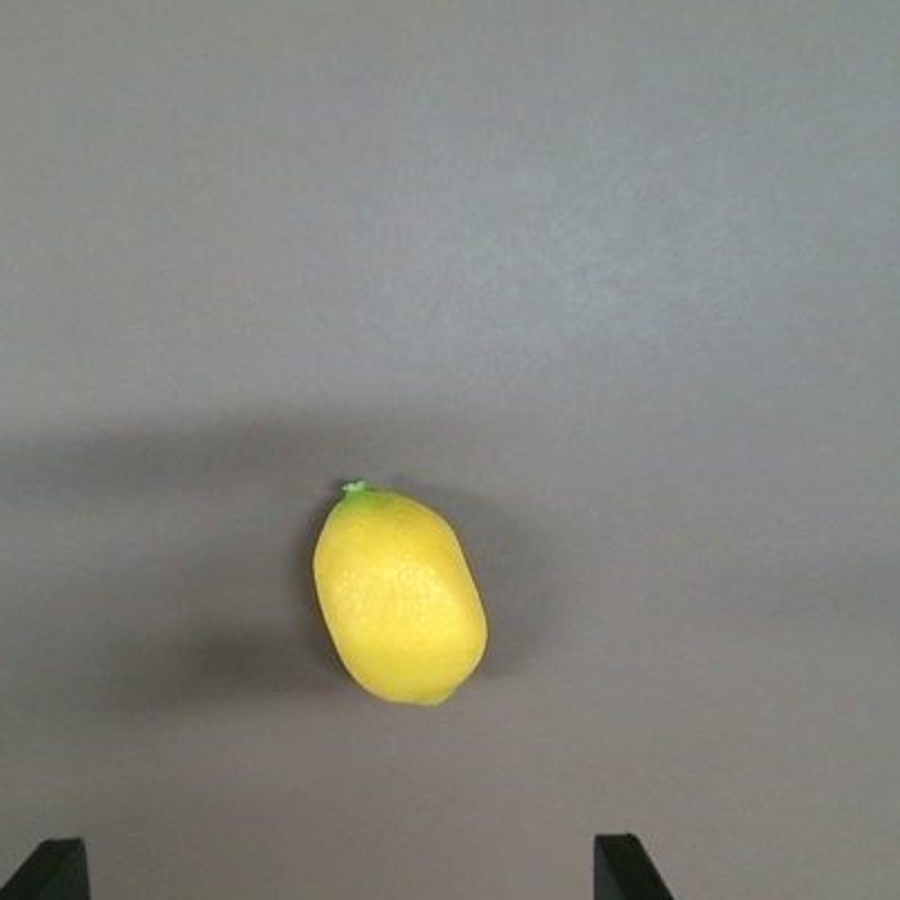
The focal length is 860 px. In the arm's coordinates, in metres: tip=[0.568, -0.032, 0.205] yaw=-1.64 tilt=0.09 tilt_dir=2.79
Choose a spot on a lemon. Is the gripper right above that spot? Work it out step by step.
Lemon: pixel (397, 592)
Where the gripper would land: (376, 612)
Error right in the picture ≈ 0.008 m
Error up in the picture ≈ 0.008 m
Picture right, in the arm's axes = (cos(yaw), sin(yaw)) = (cos(-1.64), sin(-1.64)) = (-0.069, -0.998)
Picture up, in the arm's axes = (-sin(yaw), cos(yaw)) = (0.998, -0.069)
Move = error right × picture right + error up × picture up = 0.008 × (-0.069, -0.998) + 0.008 × (0.998, -0.069) = (0.007, -0.009) m
Target = tip + move = (0.568, -0.032) + (0.007, -0.009) = (0.575, -0.041) m
Distance to move = √(0.007² + (-0.009)²) = 0.011 m
Lined up (within 0.02 m)? 0.011 < 0.02, so yes
